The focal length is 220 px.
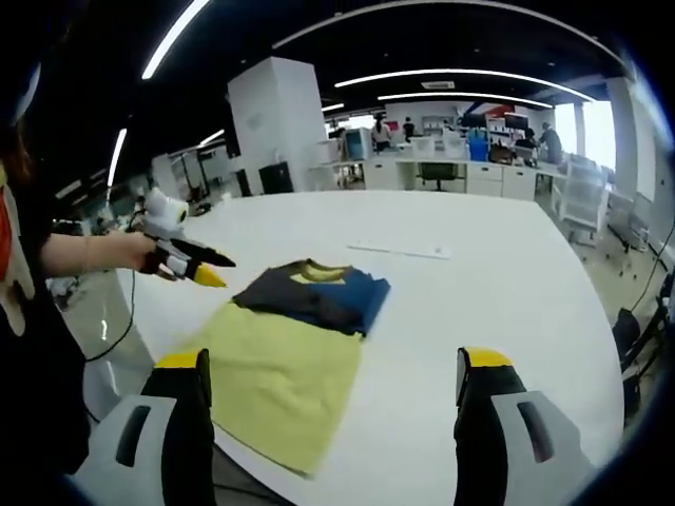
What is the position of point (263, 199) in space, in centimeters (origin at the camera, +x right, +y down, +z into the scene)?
(-47.8, -36.9, 144.4)

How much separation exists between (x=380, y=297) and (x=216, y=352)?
336mm

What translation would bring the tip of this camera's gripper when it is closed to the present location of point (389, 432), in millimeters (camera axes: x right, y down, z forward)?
(58, 164, 75)

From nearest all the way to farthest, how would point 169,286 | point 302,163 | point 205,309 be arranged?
point 205,309 < point 169,286 < point 302,163

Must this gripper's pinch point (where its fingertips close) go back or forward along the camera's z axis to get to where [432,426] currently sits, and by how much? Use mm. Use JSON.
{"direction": "forward", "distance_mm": 66}

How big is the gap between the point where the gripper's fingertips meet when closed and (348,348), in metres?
0.225

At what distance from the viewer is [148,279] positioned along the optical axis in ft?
2.299

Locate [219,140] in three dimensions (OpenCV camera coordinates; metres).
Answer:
(-3.133, -3.128, 5.036)

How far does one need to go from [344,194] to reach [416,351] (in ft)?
3.223

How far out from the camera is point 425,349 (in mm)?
305

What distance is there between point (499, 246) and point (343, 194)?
0.841 metres

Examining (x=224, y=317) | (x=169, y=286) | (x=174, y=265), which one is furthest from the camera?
(x=169, y=286)

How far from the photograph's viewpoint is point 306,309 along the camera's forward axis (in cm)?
43.2

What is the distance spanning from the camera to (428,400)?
22.9 cm

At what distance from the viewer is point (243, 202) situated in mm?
1521

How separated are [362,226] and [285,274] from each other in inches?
13.10

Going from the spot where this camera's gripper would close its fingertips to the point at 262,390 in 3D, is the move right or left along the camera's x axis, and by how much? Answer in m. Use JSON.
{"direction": "left", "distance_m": 0.120}

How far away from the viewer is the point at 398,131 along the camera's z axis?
19.193ft

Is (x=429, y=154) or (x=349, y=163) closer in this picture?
(x=429, y=154)

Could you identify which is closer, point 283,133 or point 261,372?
point 261,372

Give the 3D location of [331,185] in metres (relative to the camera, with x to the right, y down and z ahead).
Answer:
(-0.026, -1.104, 3.475)

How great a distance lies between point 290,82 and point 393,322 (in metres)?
3.407

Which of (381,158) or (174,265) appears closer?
(174,265)

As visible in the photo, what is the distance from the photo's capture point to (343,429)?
218mm

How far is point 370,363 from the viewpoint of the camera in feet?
1.010

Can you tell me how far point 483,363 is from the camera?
0.078m

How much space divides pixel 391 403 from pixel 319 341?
16.5 centimetres
